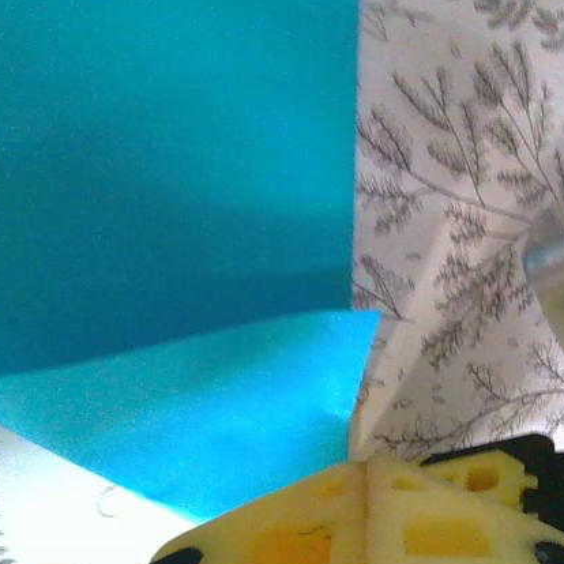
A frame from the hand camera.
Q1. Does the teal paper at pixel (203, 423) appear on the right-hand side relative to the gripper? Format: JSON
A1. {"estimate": false}

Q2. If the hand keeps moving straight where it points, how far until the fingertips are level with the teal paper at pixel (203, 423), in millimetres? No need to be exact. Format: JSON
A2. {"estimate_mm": 26}

